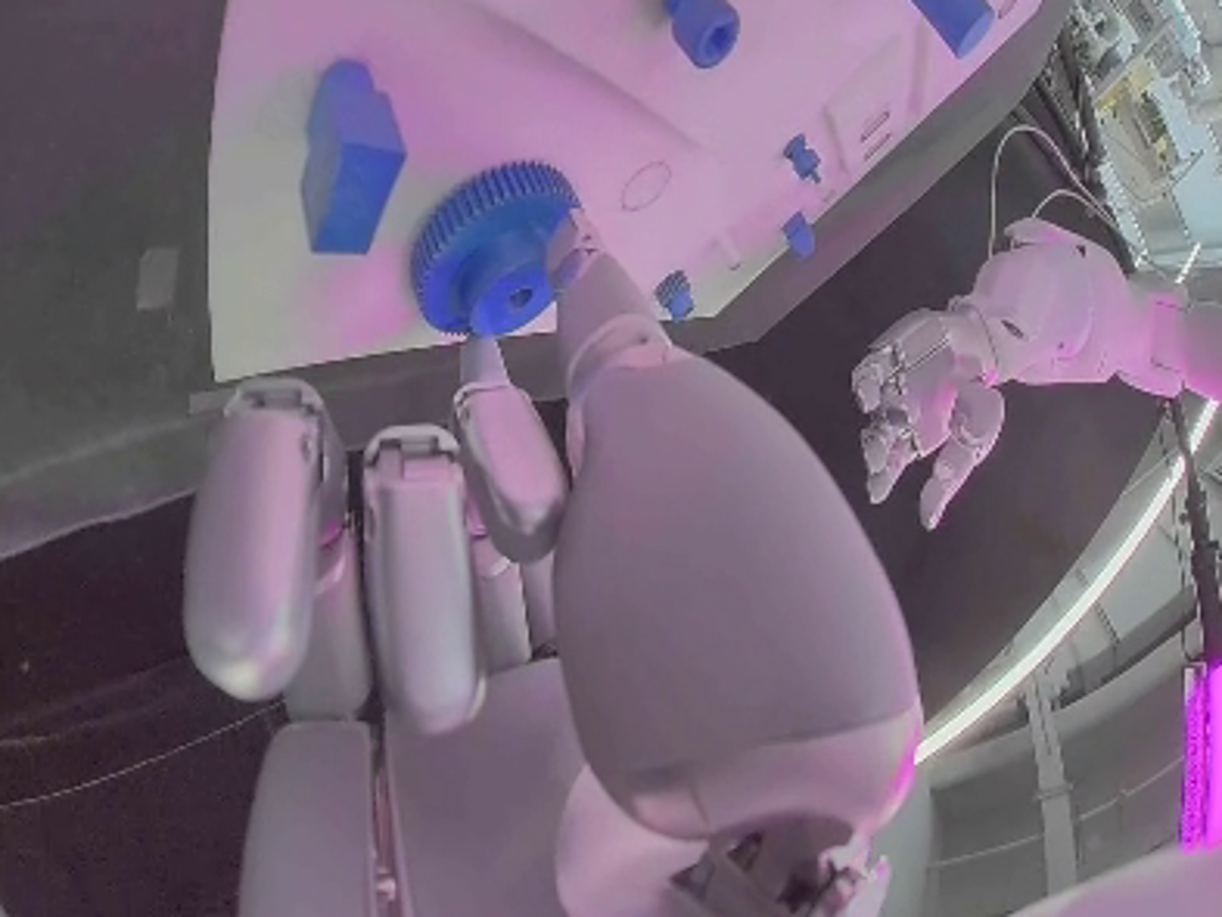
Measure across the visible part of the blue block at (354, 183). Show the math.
Actual size ≈ 3.2 cm
Edge pixels: (354, 60), (354, 253)
Apparent size = 253 - 60 = 193 px
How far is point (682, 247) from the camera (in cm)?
23.4
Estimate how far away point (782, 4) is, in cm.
9.3
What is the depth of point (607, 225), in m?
0.17
